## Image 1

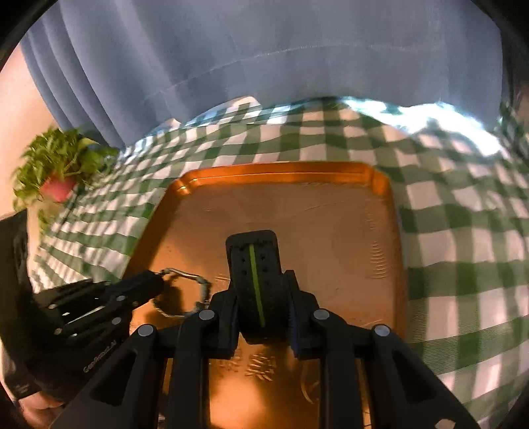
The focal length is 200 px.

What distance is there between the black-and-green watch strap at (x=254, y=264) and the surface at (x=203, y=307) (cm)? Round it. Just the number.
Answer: 9
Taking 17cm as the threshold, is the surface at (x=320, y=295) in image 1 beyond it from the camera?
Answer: No.
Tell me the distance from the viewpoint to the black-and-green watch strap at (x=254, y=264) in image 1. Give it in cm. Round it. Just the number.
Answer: 10
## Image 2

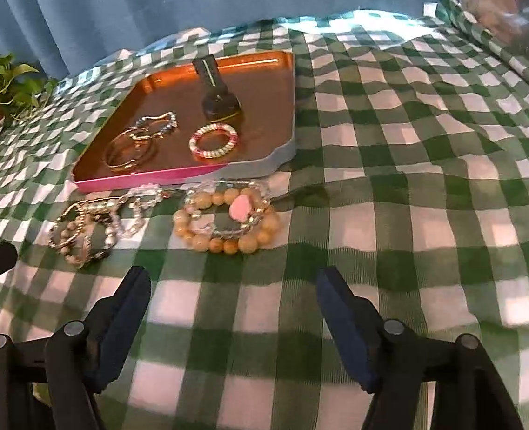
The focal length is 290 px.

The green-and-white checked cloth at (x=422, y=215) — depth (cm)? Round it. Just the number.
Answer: 17
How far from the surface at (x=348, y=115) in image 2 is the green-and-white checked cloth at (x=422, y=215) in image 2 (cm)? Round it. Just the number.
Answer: 13
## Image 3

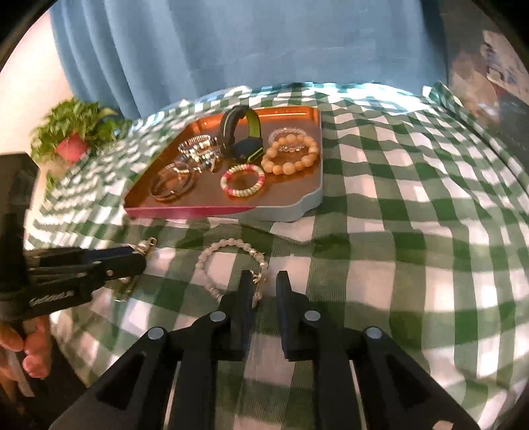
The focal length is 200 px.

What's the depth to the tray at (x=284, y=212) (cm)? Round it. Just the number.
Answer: 16
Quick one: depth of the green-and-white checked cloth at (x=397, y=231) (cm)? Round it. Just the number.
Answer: 13
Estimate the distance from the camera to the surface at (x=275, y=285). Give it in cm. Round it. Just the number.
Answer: 13
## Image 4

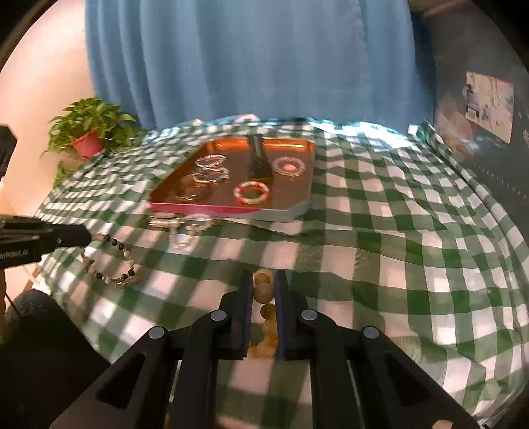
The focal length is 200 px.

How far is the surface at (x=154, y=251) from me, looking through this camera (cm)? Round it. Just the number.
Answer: 22
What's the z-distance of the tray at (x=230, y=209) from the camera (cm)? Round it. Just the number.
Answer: 24
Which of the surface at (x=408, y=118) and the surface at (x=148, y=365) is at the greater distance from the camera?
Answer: surface at (x=408, y=118)
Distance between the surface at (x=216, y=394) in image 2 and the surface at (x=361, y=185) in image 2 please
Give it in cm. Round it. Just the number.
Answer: 16
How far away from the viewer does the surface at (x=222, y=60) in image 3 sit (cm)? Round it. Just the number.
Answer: 43
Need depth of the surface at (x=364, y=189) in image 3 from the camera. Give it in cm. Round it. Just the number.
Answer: 18
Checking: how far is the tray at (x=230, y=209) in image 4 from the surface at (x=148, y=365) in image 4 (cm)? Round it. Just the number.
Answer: 20
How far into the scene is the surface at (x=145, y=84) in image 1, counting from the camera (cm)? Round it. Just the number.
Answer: 35
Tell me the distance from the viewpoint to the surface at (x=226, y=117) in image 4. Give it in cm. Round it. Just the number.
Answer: 62
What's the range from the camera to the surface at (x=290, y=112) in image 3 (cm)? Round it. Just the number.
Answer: 32
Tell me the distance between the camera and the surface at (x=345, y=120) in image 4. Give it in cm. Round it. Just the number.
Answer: 47
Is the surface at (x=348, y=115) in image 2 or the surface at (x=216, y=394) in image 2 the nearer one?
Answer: surface at (x=216, y=394) in image 2
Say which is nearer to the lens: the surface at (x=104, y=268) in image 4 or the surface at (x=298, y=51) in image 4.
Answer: surface at (x=104, y=268) in image 4
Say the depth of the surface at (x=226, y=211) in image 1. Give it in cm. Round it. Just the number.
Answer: 21
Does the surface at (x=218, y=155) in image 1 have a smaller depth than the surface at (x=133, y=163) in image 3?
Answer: Yes.
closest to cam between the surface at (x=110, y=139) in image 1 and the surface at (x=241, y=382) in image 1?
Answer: surface at (x=241, y=382) in image 1
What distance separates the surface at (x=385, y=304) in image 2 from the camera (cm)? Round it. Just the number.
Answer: 15
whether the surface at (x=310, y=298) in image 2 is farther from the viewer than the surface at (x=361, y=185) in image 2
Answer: No.
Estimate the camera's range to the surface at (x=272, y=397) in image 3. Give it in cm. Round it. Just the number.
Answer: 9
